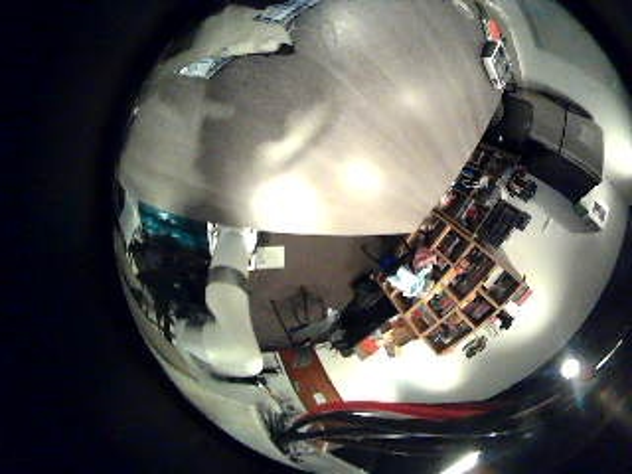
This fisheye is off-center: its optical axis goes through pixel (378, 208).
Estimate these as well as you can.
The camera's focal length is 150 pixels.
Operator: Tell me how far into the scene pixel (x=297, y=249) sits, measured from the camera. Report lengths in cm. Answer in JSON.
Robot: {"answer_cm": 126.7}
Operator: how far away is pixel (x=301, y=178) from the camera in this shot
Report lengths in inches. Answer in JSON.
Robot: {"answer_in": 9.8}
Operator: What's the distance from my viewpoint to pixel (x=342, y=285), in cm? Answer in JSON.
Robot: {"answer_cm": 199.1}
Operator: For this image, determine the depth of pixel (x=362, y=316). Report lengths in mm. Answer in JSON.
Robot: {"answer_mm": 2277}
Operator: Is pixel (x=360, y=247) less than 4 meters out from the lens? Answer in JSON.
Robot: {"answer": true}
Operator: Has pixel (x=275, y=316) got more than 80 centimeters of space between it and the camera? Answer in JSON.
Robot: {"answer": true}
